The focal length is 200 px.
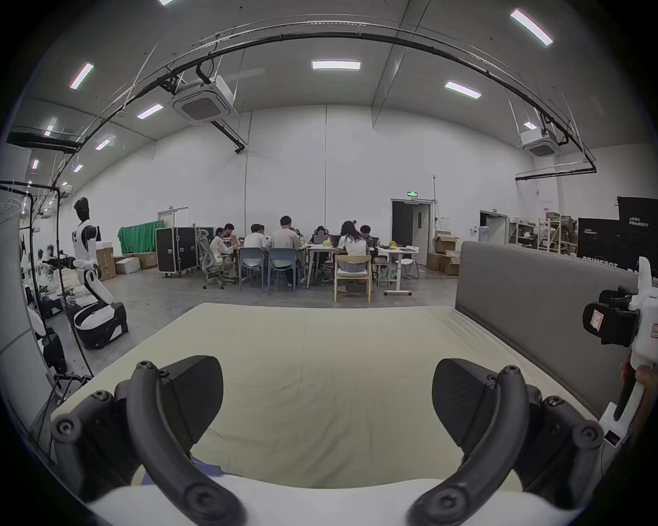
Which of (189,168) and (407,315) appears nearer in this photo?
(407,315)

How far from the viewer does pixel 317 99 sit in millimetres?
5078

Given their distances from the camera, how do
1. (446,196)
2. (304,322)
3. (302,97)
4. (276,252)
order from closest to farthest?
(304,322), (276,252), (302,97), (446,196)

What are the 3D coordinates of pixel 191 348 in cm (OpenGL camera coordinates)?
(-68.3, -42.3, -77.6)

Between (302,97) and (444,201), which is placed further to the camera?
(444,201)

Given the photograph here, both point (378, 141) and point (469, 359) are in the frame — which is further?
point (378, 141)

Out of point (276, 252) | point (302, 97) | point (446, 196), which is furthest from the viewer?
point (446, 196)

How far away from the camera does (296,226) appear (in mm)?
6007

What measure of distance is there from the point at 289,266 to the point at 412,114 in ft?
22.438

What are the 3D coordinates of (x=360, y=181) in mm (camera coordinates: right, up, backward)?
(986, 2551, -5806)

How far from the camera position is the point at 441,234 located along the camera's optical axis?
5683mm

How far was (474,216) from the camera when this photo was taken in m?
5.999

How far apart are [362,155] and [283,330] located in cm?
612.6

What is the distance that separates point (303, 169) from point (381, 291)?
445.0 centimetres

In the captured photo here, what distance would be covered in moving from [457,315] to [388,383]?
84.7 centimetres

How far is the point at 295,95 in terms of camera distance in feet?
15.640

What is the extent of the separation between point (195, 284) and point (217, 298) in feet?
4.285

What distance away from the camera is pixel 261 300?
294.2 cm

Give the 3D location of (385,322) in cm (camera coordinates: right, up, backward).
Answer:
(34.7, -36.5, -114.5)

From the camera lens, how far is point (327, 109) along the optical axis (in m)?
5.400

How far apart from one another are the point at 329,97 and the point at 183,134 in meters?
5.753

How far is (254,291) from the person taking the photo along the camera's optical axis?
344.9 centimetres

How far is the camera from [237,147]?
552.5cm
